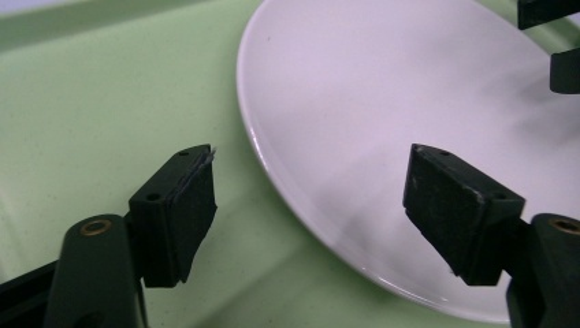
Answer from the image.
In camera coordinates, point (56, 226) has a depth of 103 millimeters.
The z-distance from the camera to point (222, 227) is 115 millimeters.
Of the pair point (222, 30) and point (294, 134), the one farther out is point (222, 30).
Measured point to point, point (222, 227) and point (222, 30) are 108 millimeters apart.
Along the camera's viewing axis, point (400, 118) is 159 millimeters out.
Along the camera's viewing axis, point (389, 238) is 123 millimeters out.
